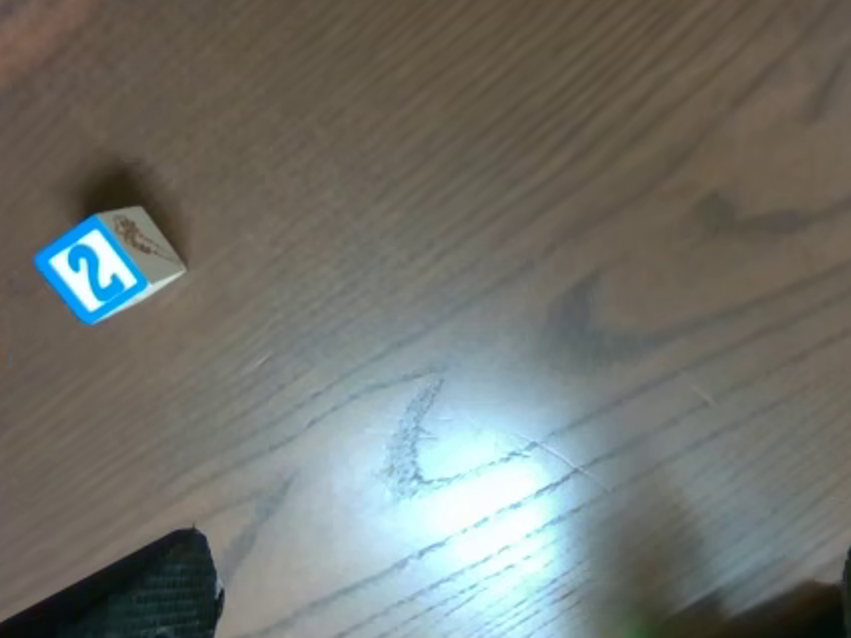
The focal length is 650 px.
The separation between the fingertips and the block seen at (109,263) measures 20.3 cm.
